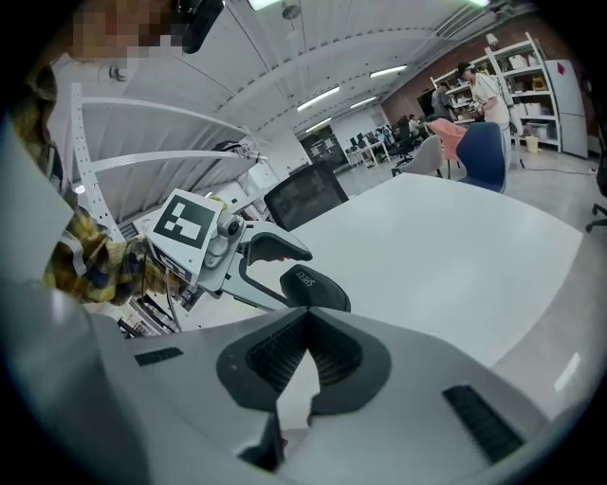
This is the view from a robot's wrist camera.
[request] Length of the straight line joining the spot at pixel (344, 124) and the spot at pixel (283, 169) in cm?
[reply] 280.2 centimeters
[request] For this image, is the camera closer to the spot at pixel (275, 281) or not, when compared with the spot at pixel (303, 140)? Write 1 for yes and 0 for no.
[reply] 1
[request] What distance separates the spot at pixel (344, 124) from the camera in cm?
[reply] 428.3 centimeters
